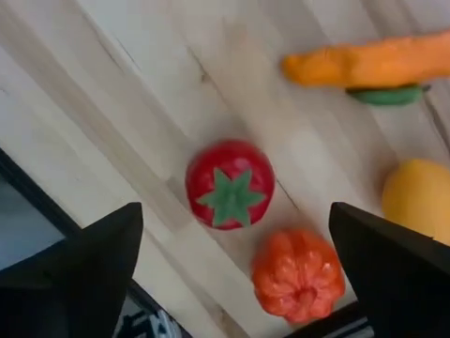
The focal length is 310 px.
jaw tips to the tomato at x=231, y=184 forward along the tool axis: 93 mm.
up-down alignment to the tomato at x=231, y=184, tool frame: Down: 27 mm.
